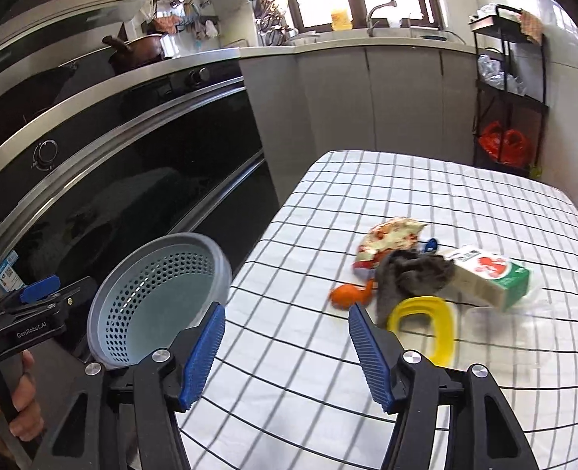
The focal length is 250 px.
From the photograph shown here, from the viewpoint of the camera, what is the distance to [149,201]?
0.510m

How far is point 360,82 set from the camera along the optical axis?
0.990 meters

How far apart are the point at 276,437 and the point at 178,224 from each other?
55.7 cm

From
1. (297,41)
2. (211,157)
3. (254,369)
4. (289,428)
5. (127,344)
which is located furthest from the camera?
(297,41)

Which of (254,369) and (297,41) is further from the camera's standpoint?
(297,41)

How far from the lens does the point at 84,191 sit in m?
0.355

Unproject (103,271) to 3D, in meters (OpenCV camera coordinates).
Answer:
(-0.400, 0.071, 0.412)

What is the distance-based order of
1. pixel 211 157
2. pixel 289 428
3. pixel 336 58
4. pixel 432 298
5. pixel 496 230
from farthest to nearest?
pixel 336 58 → pixel 211 157 → pixel 496 230 → pixel 432 298 → pixel 289 428

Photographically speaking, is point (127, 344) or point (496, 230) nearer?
point (496, 230)

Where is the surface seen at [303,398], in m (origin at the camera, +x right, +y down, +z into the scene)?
(0.014, 0.148, 0.188)

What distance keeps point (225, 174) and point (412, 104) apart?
921 millimetres

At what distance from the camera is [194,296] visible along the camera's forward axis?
483 millimetres

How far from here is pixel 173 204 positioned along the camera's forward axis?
577 millimetres

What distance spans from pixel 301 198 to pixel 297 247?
0.133m

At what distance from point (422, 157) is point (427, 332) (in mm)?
1154

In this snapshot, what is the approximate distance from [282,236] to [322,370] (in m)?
0.217

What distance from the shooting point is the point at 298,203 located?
44.3cm

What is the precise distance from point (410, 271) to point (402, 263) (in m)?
0.012

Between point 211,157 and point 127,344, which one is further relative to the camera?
point 211,157

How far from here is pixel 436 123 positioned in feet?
3.083

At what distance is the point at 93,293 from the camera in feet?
0.520

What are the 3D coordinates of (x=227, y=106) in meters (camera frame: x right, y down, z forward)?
(-0.192, -0.414, 0.691)

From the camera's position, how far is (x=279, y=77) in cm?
91.8
